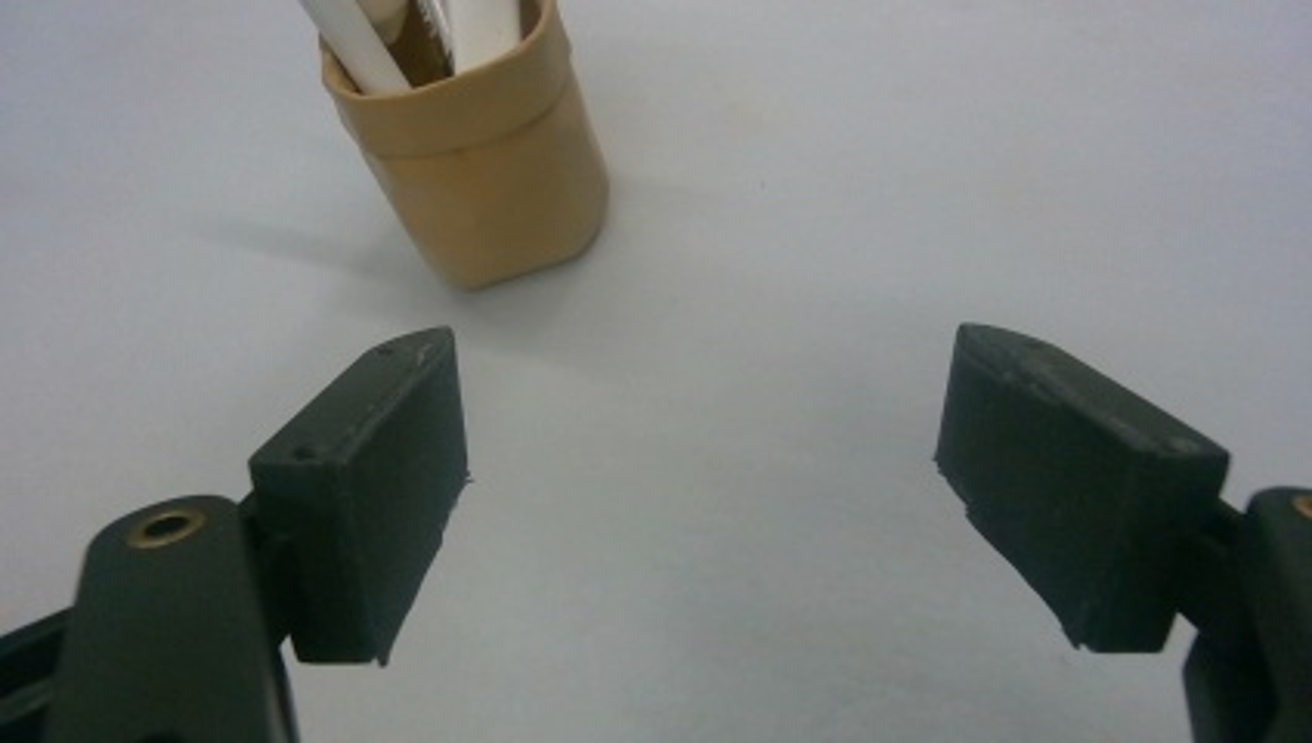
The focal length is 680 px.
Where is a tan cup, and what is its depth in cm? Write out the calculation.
Location: (481, 150)
Edges: (377, 176), (585, 115)
Size in the image = √((585 − 377)² + (176 − 115)²) = 217 px
Real size ≈ 6.2 cm
Distance from the camera = focal length × real size ÷ size in the image = 680 × 6.2 ÷ 217 = 19.4 cm
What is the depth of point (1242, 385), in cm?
17.4
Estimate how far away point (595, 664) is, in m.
0.159
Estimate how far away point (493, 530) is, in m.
0.180
